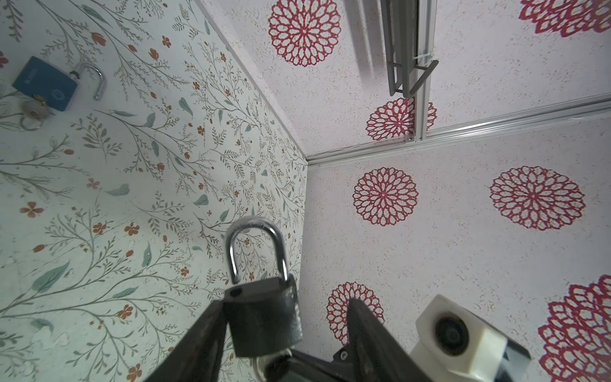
Operator: A curtain drawn across the picture starting from the right side would cover which first, the dark padlock near (264, 317) or the blue padlock near (46, 84)?
Robot: the dark padlock
Operator: With left and right reversed by mistake, which of the blue padlock near (46, 84) or the dark padlock near (264, 317) would be picked as 'the one on the left'?
Robot: the dark padlock
